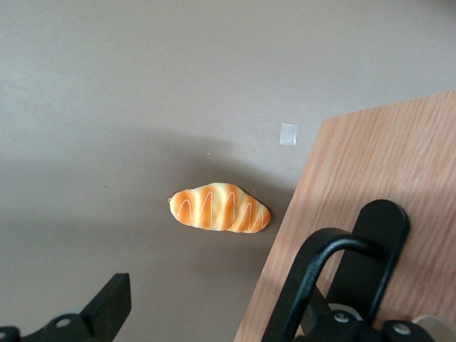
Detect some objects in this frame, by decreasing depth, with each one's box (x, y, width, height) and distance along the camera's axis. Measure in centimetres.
1. clear tape piece: [280, 123, 17, 23]; 39.5 cm
2. toy bread loaf: [168, 183, 103, 50]; 34.1 cm
3. wooden door: [234, 90, 222, 252]; 14.9 cm

